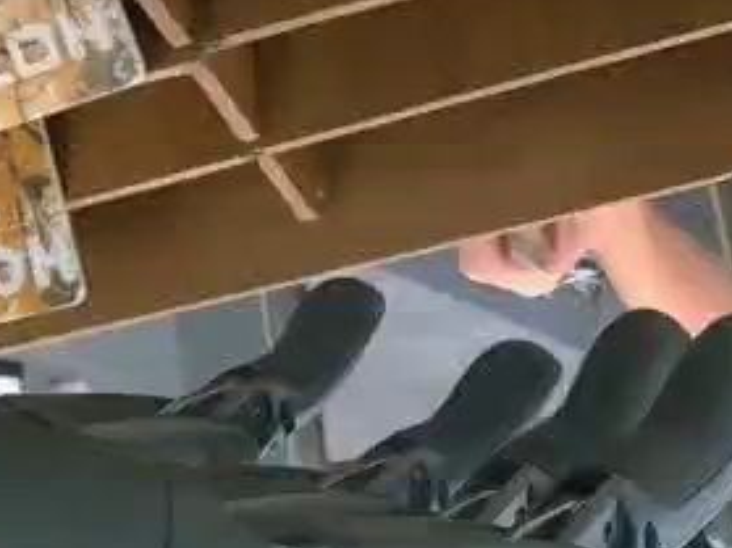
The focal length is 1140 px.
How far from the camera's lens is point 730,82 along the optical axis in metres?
0.222

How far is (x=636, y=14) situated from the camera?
202 mm

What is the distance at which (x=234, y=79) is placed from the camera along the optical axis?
0.216 m

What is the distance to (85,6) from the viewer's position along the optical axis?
20.1 centimetres

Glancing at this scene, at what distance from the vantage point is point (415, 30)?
0.215 meters

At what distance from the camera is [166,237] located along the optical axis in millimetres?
256

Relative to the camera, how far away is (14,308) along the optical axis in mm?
240

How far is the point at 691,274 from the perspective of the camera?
616mm

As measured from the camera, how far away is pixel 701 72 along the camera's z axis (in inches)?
8.86

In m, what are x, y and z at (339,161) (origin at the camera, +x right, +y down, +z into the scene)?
(-0.005, -0.024, 0.247)
